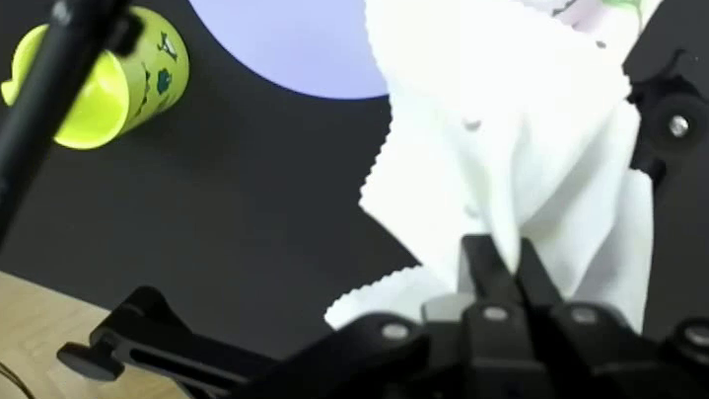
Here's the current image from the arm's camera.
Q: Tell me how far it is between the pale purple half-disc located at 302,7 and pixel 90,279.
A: About 13.2 inches.
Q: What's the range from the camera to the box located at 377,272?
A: Not in view.
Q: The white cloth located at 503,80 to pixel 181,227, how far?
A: About 19.6 inches.
